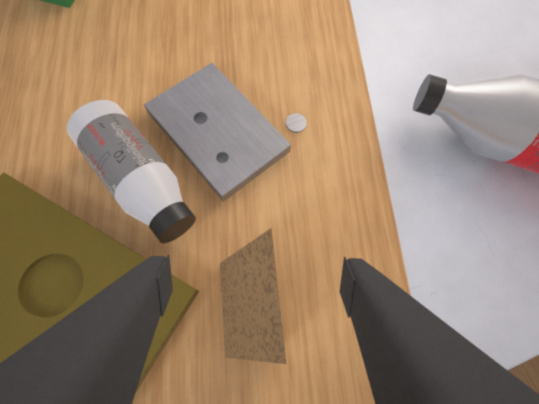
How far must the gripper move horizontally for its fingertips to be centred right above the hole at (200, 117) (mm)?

150 mm

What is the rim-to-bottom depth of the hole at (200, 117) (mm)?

6 mm

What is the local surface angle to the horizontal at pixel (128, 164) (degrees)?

0°

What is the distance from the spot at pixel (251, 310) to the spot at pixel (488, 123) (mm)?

218 mm

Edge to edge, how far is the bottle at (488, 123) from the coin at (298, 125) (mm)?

88 mm

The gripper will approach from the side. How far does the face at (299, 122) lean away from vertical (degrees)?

90°

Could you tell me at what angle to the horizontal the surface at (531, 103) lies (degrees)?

18°

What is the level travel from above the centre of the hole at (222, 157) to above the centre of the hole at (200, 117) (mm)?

41 mm

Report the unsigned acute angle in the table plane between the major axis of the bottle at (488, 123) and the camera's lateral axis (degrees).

19°

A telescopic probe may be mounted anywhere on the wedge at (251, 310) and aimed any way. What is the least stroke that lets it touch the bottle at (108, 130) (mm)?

34 mm

